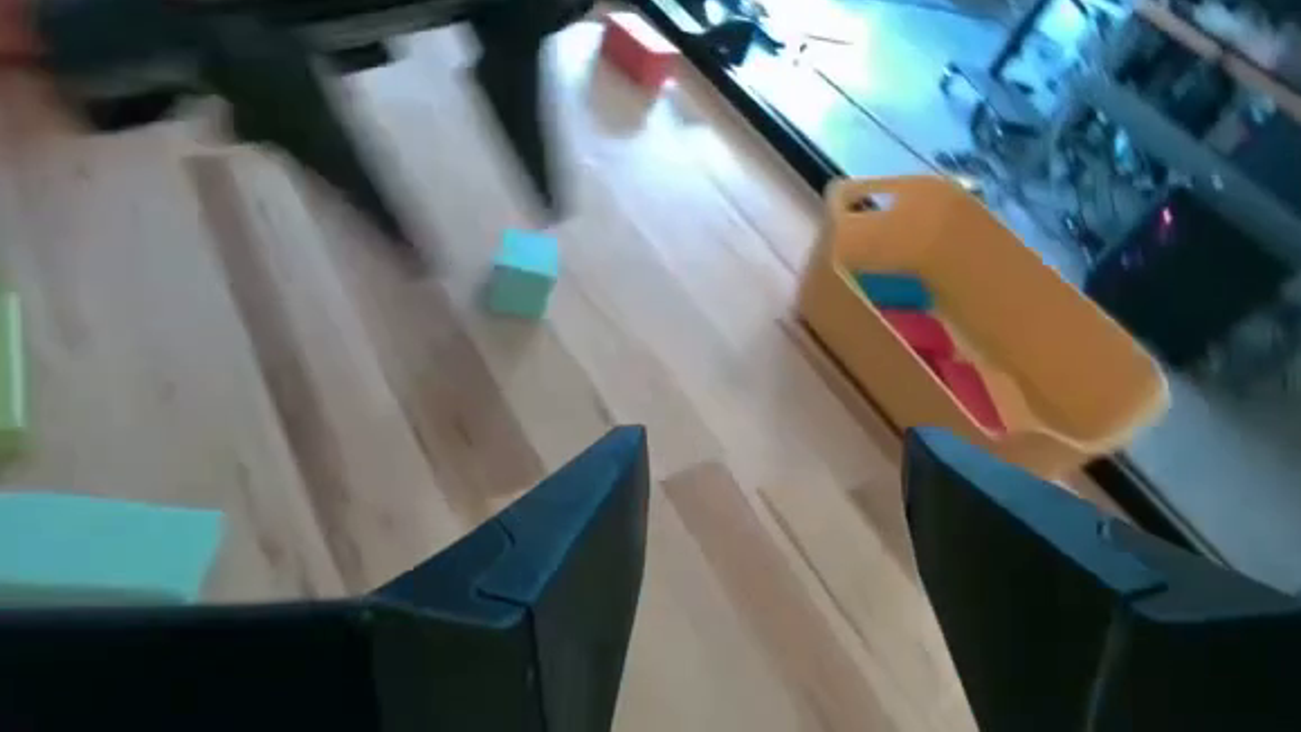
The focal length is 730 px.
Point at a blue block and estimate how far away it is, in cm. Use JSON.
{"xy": [529, 257], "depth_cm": 35.2}
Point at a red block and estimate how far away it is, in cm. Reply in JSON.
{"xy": [639, 50], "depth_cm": 57.9}
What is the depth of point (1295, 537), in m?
2.106
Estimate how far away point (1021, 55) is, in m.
3.658
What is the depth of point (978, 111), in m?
3.431
